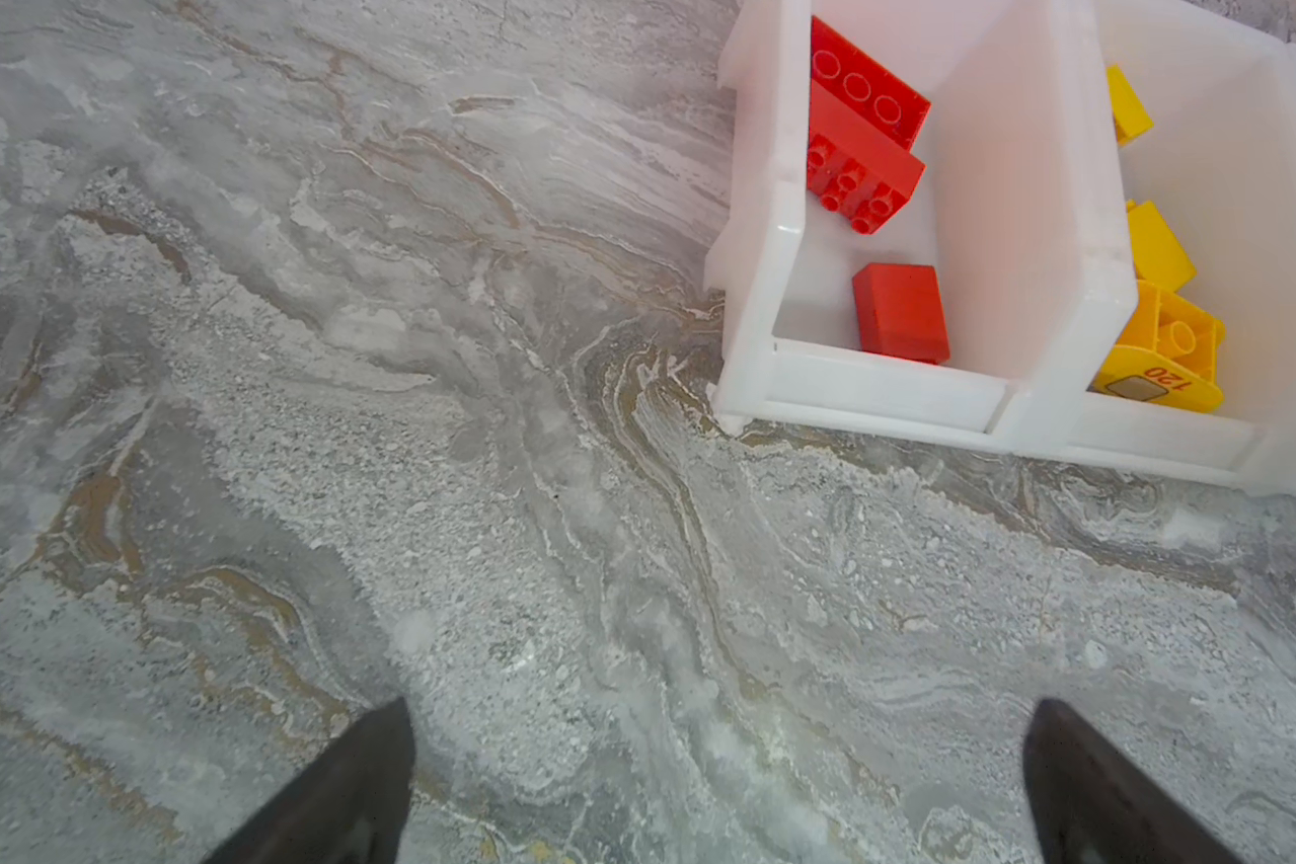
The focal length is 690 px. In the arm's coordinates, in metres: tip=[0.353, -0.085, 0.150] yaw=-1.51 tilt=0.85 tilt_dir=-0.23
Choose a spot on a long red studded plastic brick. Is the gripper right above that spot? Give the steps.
Long red studded plastic brick: pixel (864, 176)
Spot straight below the gripper: (576, 667)
Offset right in the picture ≈ 0.098 m
Offset up in the picture ≈ 0.168 m
Picture right, in the arm's axes = (cos(yaw), sin(yaw)) = (cos(-1.51), sin(-1.51)) = (0.061, -0.998)
Picture up, in the arm's axes = (-sin(yaw), cos(yaw)) = (0.998, 0.061)
Move = offset right * picture right + offset up * picture up = 0.098 * (0.061, -0.998) + 0.168 * (0.998, 0.061) = (0.174, -0.088) m
Goal = tip + move = (0.353, -0.085) + (0.174, -0.088) = (0.527, -0.173) m
Distance to move = sqrt(0.174^2 + (-0.088)^2) = 0.195 m
Lined up (within 0.02 m)? 0.195 >= 0.02, so no
